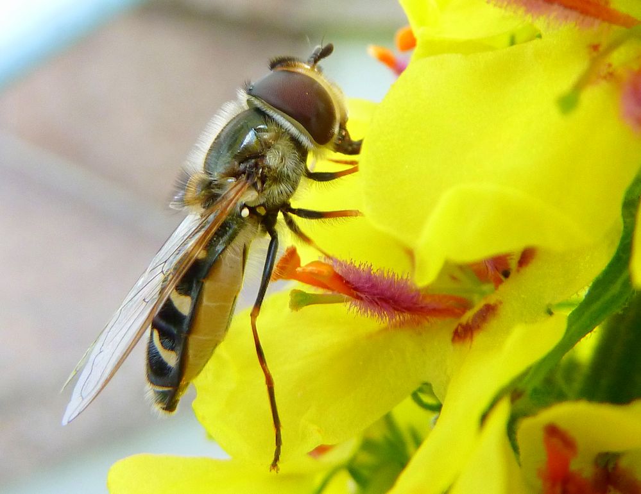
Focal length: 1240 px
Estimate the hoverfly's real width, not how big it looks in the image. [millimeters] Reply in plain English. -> Somewhere near 3 millimetres.
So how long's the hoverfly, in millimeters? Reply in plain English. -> Estimated 14 millimetres.
